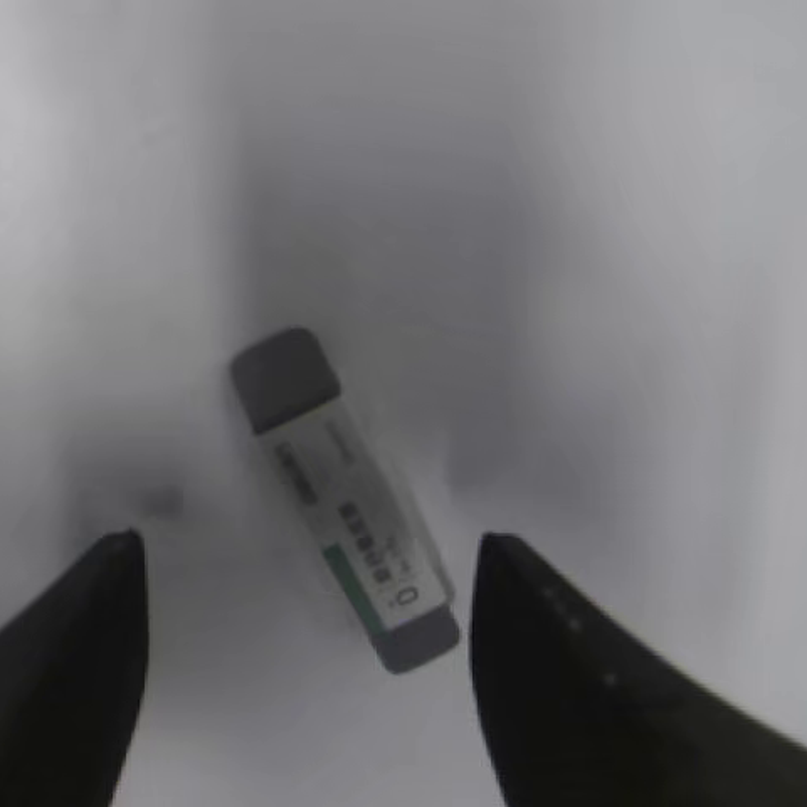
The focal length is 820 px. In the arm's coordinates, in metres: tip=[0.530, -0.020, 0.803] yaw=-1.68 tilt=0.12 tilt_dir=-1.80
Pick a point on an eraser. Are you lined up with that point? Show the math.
Eraser: pixel (343, 498)
Where the gripper would land: (292, 521)
Error right in the image ≈ 0.009 m
Error up in the image ≈ 0.004 m
Image right, in the arm's axes = (cos(yaw), sin(yaw)) = (cos(-1.68), sin(-1.68)) = (-0.109, -0.994)
Image up, in the arm's axes = (-sin(yaw), cos(yaw)) = (0.994, -0.109)
Move = error right × image right + error up × image up = 0.009 × (-0.109, -0.994) + 0.004 × (0.994, -0.109) = (0.003, -0.009) m
New position = tip + move = (0.530, -0.020) + (0.003, -0.009) = (0.533, -0.029) m
Distance to move = √(0.003² + (-0.009)²) = 0.009 m
Lined up (within 0.02 m)? 0.009 < 0.02, so yes
